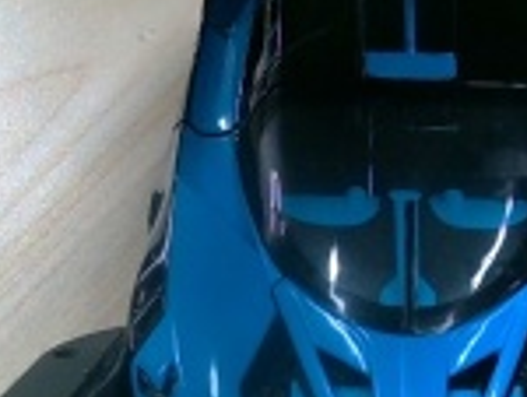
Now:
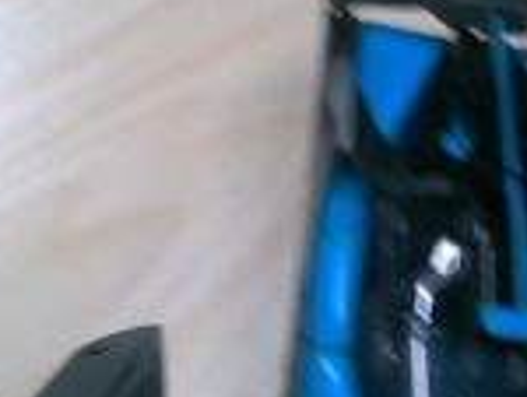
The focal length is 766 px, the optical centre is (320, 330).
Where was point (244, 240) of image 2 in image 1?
[150, 82]
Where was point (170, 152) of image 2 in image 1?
[72, 10]
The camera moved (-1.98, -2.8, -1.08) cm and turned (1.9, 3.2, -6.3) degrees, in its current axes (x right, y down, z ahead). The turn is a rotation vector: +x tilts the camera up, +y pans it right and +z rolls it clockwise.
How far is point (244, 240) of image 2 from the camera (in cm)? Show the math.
Same point in image 1: (150, 82)
Lens distortion: small
Without the rotation = (150, 82) rotated by (-1.9, -3.2, 6.3) degrees = (134, 87)
Disparity in y = 87 - 240 = -153 px
Pixels from centre = 87 - 330 = -243 px
Depth = (focal length * move down - pixels from centre * move ahead) / disparity = (766 * (-2.8) - (-243) * (-1.08)) / (-153) = (-2144.8 - 262.44) / (-153) = -2407.24 / (-153) = 15.7 cm
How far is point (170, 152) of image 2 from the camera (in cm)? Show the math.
Same point in image 1: (72, 10)
Lens distortion: small
Without the rotation = (72, 10) rotated by (-1.9, -3.2, 6.3) degrees = (63, 6)
Disparity in y = 6 - 152 = -146 px
Pixels from centre = 6 - 330 = -324 px
Depth = (focal length * move down - pixels from centre * move ahead) / disparity = (766 * (-2.8) - (-324) * (-1.08)) / (-146) = (-2144.8 - 349.92) / (-146) = -2494.72 / (-146) = 17.1 cm
